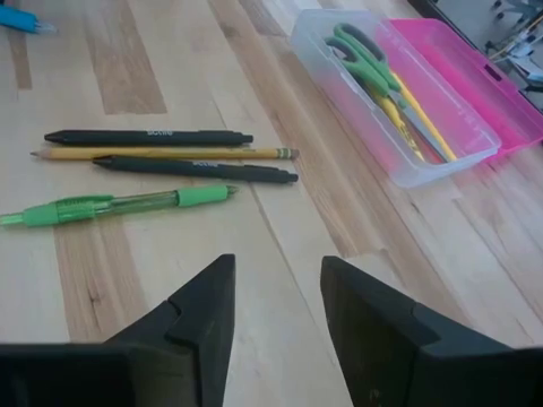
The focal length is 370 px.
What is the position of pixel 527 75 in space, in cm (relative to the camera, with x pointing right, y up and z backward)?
(205.1, 103.1, -309.1)

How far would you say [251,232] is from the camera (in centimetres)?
24.7

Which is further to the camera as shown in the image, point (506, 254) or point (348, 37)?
point (348, 37)

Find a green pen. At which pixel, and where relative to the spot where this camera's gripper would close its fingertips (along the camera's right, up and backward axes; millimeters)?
[114, 206], offset (-95, 18, -102)

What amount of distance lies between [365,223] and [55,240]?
0.218 m

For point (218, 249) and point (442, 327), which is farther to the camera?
point (218, 249)

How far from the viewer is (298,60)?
393mm

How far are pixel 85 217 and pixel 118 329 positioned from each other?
0.218 feet

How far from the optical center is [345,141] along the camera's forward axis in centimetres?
34.6

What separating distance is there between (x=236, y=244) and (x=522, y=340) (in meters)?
0.232

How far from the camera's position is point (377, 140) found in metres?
0.335

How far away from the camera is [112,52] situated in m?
0.293

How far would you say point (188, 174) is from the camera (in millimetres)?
251

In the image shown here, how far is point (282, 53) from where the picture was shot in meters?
0.389

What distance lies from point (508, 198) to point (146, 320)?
16.93 inches

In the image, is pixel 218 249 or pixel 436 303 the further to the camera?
pixel 436 303

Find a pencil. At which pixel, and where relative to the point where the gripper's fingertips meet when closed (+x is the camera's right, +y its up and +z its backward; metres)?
(165, 153), offset (-0.076, 0.055, -0.142)

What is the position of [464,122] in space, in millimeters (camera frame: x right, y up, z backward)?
(199, 84, -395)

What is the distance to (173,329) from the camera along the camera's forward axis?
62mm
